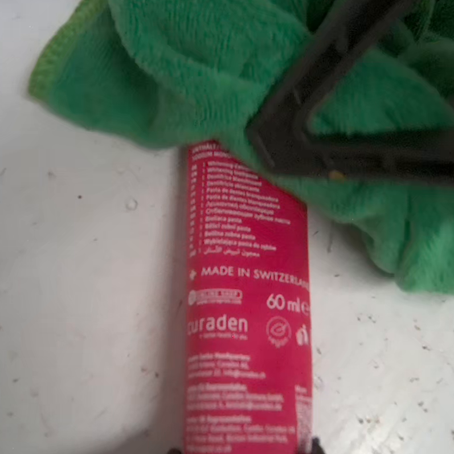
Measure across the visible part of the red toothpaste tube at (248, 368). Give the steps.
True size: about 3.1 cm
Edges: (185, 368), (311, 368)
Apparent size = 311 - 185 = 126 px
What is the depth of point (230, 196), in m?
0.100
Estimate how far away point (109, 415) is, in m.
0.098
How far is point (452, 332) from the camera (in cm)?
13.0
